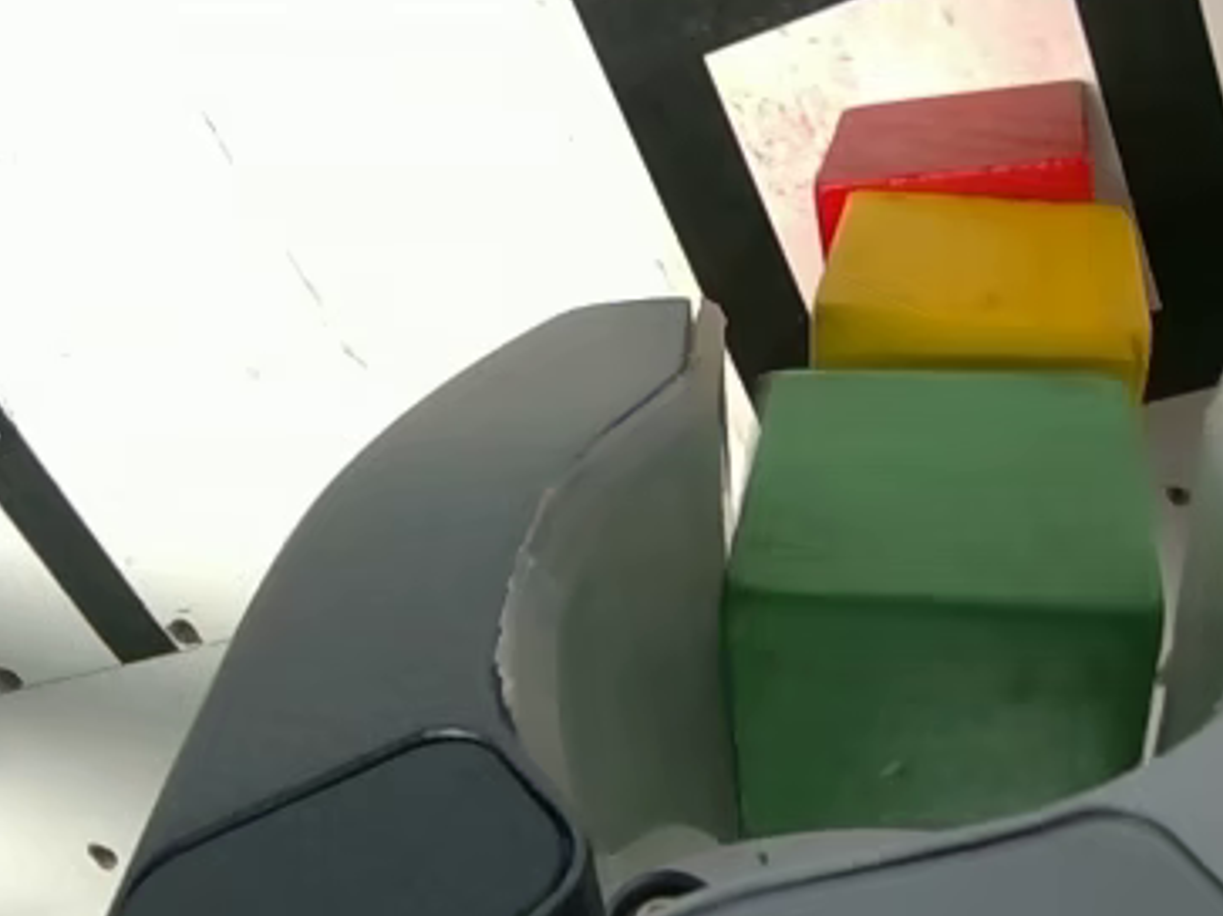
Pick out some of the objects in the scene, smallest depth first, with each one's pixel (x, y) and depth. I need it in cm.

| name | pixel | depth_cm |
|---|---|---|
| yellow cube | [911, 281] | 16.8 |
| red cube | [1009, 143] | 19.6 |

